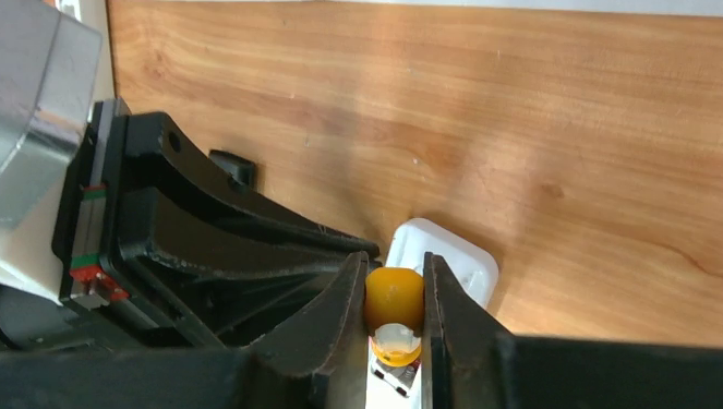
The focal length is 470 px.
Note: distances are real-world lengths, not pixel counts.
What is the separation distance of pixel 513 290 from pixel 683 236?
68 mm

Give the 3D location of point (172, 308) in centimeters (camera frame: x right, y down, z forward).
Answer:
(-6.4, 3.5, 16.3)

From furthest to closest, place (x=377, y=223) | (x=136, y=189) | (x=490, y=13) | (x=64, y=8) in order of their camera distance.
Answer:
(x=64, y=8)
(x=377, y=223)
(x=490, y=13)
(x=136, y=189)

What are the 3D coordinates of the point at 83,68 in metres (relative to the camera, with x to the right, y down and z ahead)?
(-0.062, -0.031, 0.109)

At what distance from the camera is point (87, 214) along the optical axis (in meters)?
0.144

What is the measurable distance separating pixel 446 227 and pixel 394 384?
80 millimetres

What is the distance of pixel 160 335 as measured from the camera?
6.74 inches

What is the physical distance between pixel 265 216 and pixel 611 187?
0.134 m

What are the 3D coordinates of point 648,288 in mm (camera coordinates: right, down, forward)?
(105, 31, 164)

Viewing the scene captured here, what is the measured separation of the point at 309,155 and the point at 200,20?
0.118 m

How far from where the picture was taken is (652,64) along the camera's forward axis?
0.497 feet

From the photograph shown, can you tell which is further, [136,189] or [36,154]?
[136,189]

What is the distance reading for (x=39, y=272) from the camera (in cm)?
12.9

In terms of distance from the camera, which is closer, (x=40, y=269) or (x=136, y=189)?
(x=40, y=269)

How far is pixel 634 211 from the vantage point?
0.163 m

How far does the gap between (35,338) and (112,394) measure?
0.534 ft

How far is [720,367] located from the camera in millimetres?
31

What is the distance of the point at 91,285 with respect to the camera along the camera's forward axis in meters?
0.137

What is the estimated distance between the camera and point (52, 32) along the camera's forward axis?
4.25 inches

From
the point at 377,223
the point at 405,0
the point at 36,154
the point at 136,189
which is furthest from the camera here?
the point at 377,223

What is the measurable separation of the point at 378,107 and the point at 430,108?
1.11 inches

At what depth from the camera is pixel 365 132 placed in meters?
0.231

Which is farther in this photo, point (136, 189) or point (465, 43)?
point (465, 43)
